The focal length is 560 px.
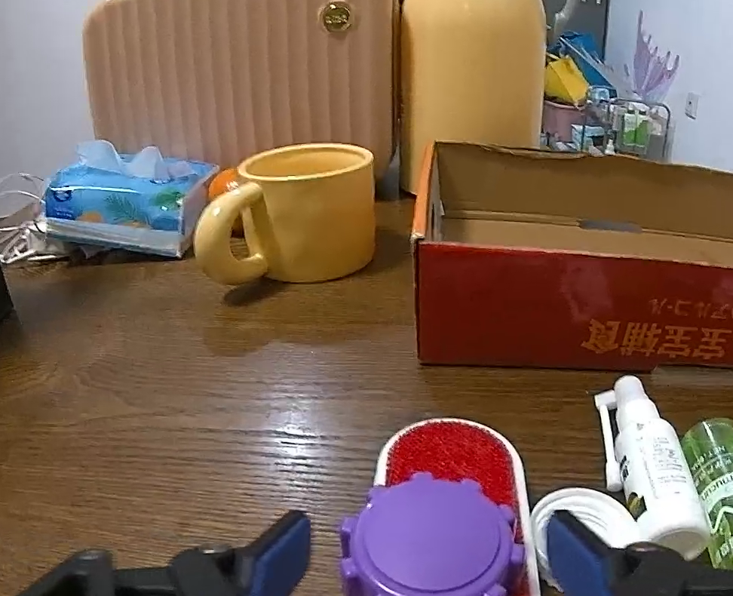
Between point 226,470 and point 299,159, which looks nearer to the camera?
point 226,470

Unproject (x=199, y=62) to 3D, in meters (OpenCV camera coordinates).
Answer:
(-0.158, -0.222, 0.479)

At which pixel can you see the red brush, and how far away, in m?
[447, 461], 0.196 m

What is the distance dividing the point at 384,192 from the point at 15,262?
0.38m

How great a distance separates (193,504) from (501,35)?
0.44 meters

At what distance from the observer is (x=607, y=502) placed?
0.19 metres

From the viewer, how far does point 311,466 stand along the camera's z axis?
237 mm

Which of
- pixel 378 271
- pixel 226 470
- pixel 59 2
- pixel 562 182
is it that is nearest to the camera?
pixel 226 470

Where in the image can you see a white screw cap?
(575, 504)

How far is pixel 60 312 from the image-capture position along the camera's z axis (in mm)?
383

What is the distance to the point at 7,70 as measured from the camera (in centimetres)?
256.8

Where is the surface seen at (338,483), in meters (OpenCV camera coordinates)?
(-0.012, 0.077, 0.228)

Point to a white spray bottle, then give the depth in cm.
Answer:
(647, 472), 18.8 cm

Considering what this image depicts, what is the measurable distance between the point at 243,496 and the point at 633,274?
0.21 m

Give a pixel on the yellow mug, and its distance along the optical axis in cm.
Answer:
[304, 212], 36.5 cm

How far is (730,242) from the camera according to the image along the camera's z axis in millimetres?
451

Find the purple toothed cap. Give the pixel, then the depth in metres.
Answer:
(432, 563), 0.137 metres

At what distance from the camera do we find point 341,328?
33.8 centimetres

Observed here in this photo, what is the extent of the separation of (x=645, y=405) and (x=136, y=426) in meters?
0.25

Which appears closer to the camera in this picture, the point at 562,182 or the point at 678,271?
the point at 678,271

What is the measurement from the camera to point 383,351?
0.31 m

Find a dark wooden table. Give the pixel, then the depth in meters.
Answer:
[145, 408], 0.279 meters

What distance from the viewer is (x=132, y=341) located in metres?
0.34
